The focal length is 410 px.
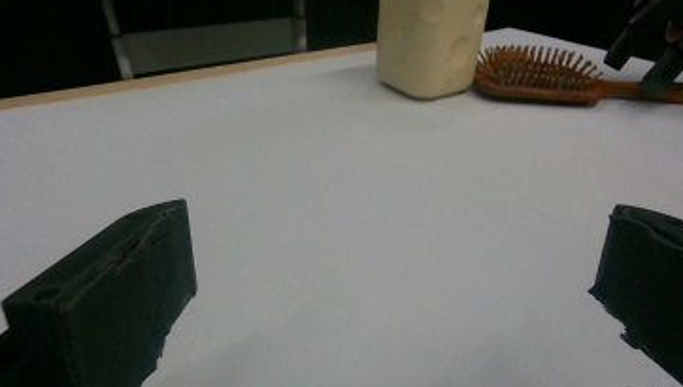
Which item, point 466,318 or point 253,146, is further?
point 253,146

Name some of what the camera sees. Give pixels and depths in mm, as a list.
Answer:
- brush (559,78): 405 mm
- cup (433,31): 362 mm

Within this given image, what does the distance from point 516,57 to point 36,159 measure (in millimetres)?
447

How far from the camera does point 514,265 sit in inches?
8.38

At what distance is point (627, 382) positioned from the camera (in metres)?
0.16

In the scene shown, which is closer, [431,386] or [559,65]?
[431,386]

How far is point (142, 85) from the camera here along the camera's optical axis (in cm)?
45.4

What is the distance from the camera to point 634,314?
0.256 feet

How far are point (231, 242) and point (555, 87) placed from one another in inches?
13.88

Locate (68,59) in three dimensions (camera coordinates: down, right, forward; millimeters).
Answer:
(-477, -970, 1496)

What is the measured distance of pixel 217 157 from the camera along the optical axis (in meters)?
0.30

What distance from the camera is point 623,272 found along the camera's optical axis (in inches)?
3.16

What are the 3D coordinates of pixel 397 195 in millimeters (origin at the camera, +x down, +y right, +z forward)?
(1, 36, 265)

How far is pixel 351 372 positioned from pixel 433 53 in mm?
302

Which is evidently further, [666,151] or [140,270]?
[666,151]

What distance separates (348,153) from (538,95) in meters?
0.22

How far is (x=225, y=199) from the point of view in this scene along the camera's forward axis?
0.26m

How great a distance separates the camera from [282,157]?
30.6 centimetres
